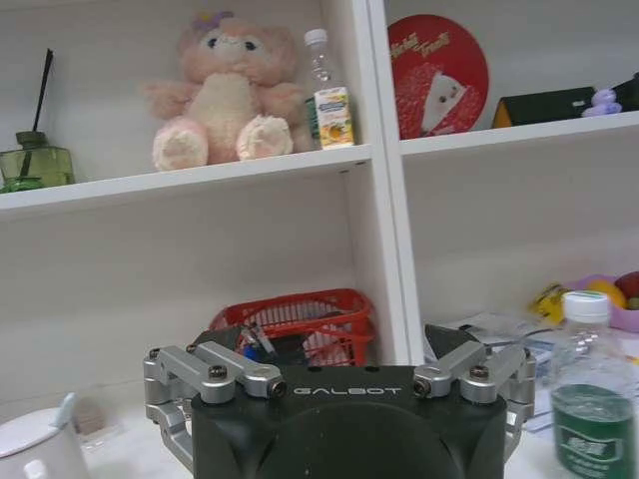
Query: In this picture, how far from the camera is the point at (306, 274)? Answer in mm. Return JSON.
Result: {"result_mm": 733}
Query: What depth does the camera see the pink plush bear at (222, 92) at? Answer in mm. Return JSON.
Result: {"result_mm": 578}
Query: What is the depth value of the point at (340, 155)? Answer in mm. Return JSON.
Result: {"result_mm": 479}
Query: Please verify whether the lens is less than 400 mm from the point at (221, 196). Return JSON.
Result: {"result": false}
Query: Determine whether the point at (387, 271) or the point at (325, 307) is closer to the camera. Return JSON.
Result: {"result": "point at (387, 271)"}
Query: How far away from the viewer does the point at (108, 436) sit? Answer in mm. Return JSON.
Result: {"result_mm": 536}
Query: So how far is the point at (19, 352) from the point at (340, 155)? Answer in mm. Return JSON.
Result: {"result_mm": 681}
